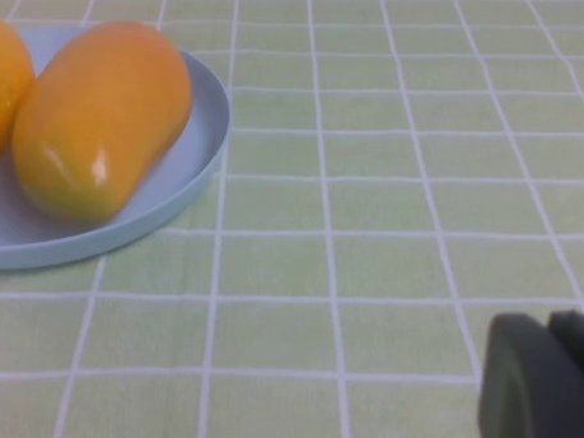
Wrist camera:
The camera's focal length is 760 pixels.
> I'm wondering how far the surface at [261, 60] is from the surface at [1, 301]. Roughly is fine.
Measured point to point, the surface at [1, 301] and the surface at [261, 60] are 21 cm apart.
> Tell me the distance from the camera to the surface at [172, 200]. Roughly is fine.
From the lens, the surface at [172, 200] is about 32 cm away.
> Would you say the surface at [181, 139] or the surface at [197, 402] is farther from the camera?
Between the surface at [181, 139] and the surface at [197, 402], the more distant from the lens is the surface at [181, 139].
